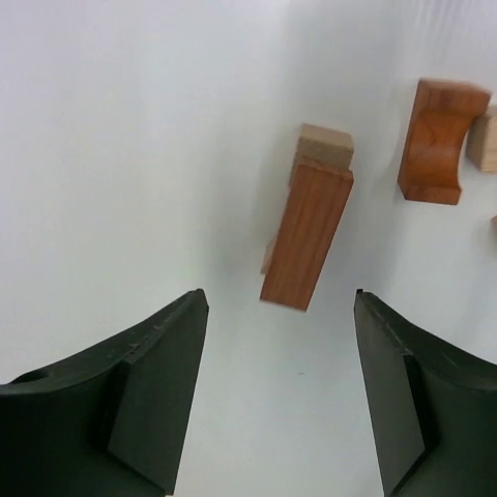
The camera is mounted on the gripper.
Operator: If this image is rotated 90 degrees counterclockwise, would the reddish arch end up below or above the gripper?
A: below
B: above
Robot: B
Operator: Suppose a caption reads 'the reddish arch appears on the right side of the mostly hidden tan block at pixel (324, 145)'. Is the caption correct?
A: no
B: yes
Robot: B
